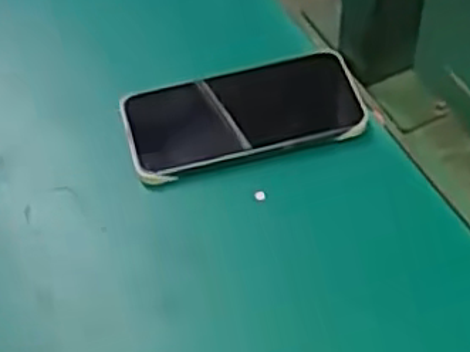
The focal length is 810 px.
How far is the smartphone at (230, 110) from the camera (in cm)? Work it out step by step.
Opposite edges: (129, 144), (357, 89)
Actual size parallel to the image plane ≈ 16.1 cm
Apparent size = √((357 − 129)² + (144 − 89)²) = 235 px
Distance from the camera = focal length × actual size ÷ apparent size = 810 × 16.1 ÷ 235 = 55.5 cm
